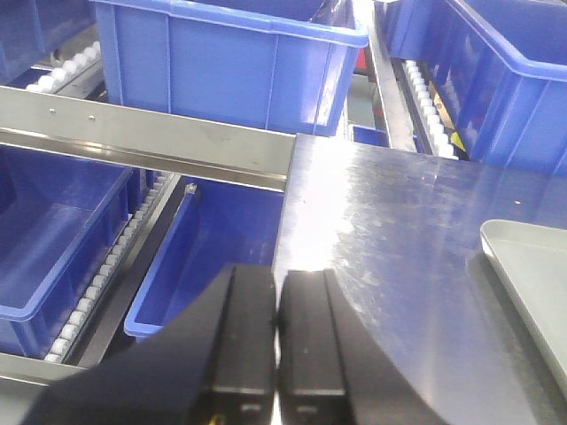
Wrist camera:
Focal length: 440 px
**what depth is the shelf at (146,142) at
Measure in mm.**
629 mm

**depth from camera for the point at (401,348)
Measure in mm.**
282 mm

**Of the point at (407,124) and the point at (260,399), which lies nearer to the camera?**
The point at (260,399)

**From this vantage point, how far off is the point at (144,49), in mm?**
557 mm

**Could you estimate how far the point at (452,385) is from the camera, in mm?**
263 mm

